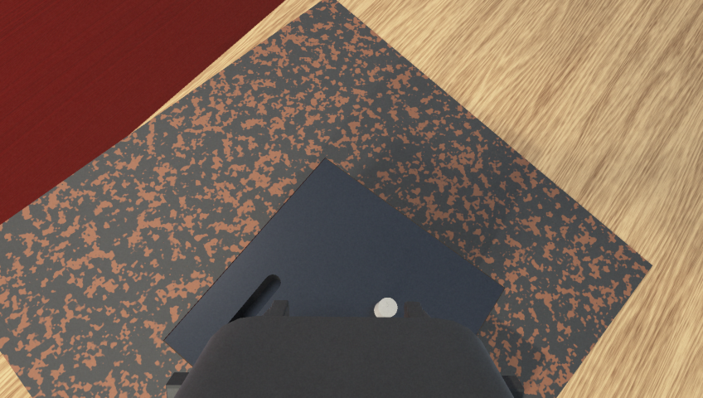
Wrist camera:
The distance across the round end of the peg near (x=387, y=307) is 0.9 centimeters.
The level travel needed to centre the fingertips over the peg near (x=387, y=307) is 2.1 centimeters.
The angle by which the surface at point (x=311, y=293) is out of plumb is 90°.
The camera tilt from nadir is 20°.
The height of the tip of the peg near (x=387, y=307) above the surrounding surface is 1.7 centimeters.
